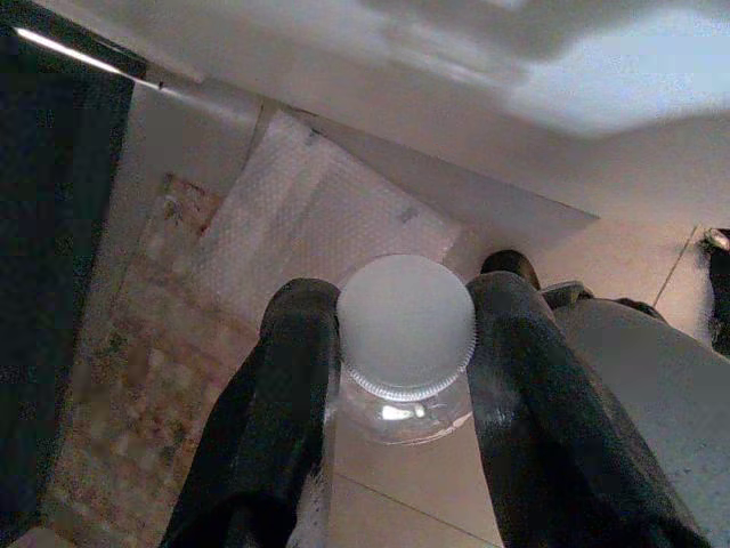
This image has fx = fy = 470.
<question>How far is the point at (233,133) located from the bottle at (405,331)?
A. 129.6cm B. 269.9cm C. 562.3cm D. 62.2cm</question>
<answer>D.</answer>
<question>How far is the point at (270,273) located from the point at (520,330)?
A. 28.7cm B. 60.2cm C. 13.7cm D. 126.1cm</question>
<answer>B.</answer>
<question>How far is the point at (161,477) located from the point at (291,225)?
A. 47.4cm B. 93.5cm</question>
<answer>A.</answer>
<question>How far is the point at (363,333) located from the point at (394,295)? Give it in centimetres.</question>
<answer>0.9cm</answer>
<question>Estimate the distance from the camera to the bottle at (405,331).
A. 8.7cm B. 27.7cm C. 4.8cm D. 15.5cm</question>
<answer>A.</answer>
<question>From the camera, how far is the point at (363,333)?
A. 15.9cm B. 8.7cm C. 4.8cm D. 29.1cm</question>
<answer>B.</answer>
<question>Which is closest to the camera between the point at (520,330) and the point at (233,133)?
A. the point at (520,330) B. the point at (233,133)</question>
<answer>A.</answer>
